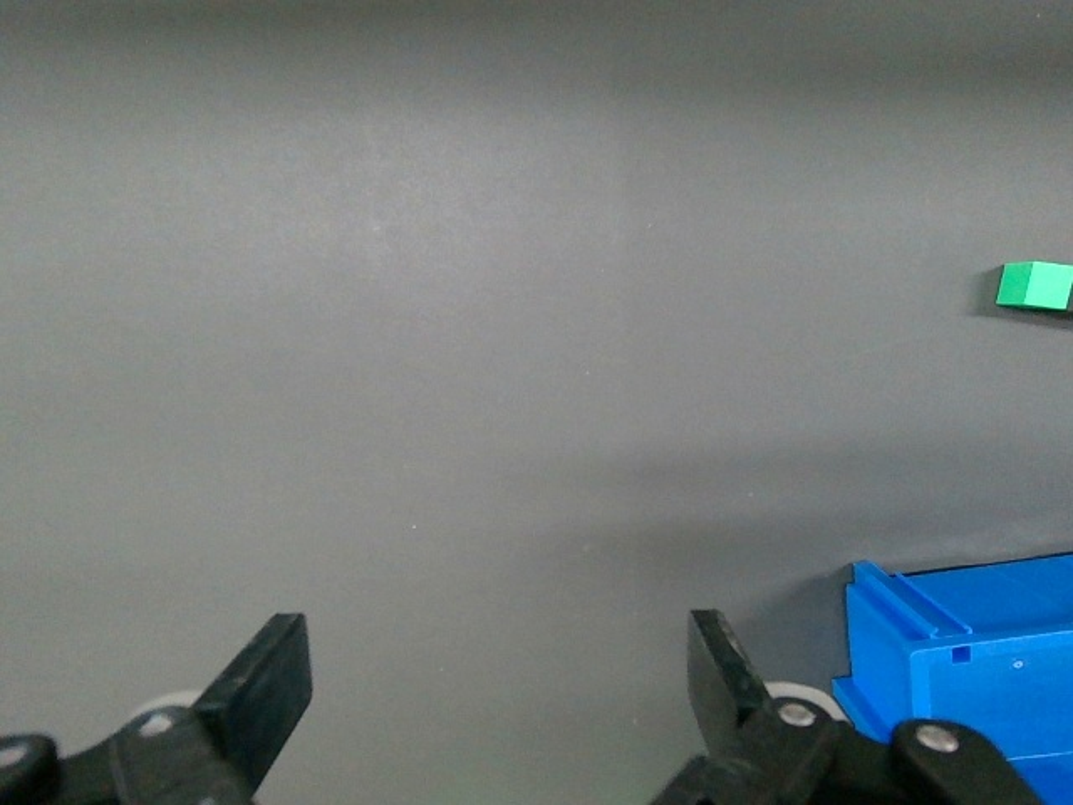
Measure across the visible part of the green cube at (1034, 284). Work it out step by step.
Real size ≈ 3.7 cm
Opposite edges: (1033, 307), (1037, 262)
Size in pixels = √((1037 − 1033)² + (307 − 262)²) = 45 px
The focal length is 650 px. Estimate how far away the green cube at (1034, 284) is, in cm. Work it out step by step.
Distance = focal length × real size / size in pixels = 650 × 3.7 / 45 = 53.4 cm
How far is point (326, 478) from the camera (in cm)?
59.0
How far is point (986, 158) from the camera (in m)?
0.542
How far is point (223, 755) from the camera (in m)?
0.114
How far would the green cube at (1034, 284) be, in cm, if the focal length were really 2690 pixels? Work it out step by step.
Distance = focal length × real size / size in pixels = 2690 × 3.7 / 45 = 221.2 cm
